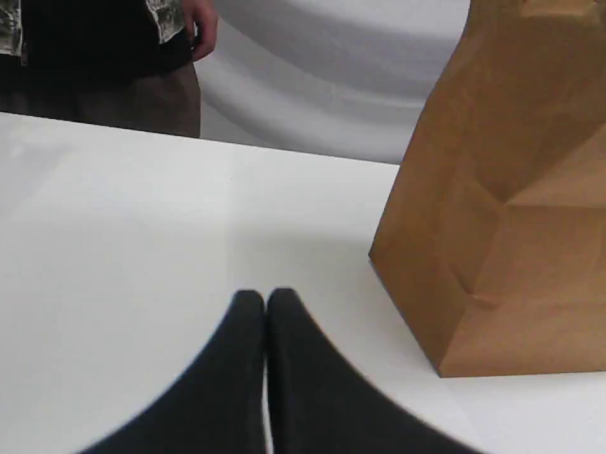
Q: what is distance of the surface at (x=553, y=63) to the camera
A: Around 32.3 cm.
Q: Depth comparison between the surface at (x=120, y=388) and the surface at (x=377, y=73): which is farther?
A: The more distant is the surface at (x=377, y=73).
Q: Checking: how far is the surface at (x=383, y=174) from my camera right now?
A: Approximately 69.9 cm.
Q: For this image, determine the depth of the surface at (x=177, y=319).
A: 41.1 cm, roughly.
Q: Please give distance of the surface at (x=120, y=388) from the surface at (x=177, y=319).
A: The distance is about 7.3 cm.
